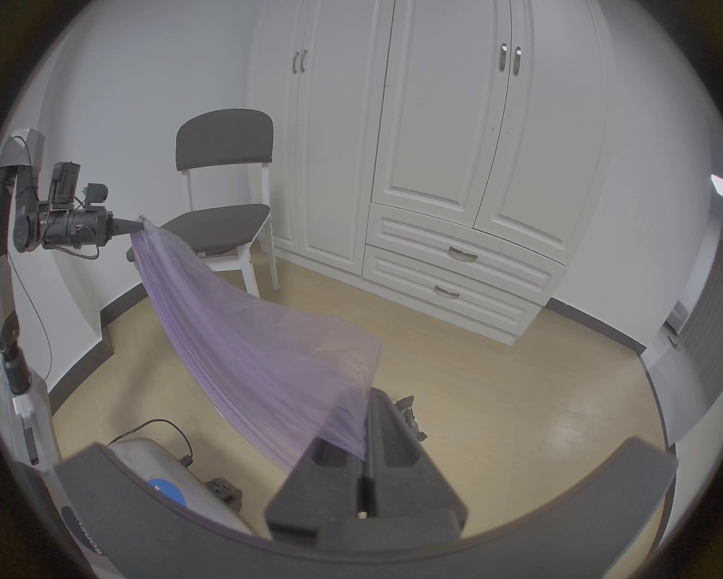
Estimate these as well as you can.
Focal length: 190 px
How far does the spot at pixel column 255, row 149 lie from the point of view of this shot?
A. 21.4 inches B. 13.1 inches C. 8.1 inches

A. 21.4 inches

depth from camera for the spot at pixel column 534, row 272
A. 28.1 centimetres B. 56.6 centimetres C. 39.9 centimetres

B. 56.6 centimetres

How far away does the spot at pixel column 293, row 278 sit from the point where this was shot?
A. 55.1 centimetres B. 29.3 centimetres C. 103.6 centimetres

C. 103.6 centimetres

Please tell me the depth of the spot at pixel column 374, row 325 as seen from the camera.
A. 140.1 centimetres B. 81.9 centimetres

B. 81.9 centimetres

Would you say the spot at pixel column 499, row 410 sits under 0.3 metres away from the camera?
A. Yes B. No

B. No

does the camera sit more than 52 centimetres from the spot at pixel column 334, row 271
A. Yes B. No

A. Yes

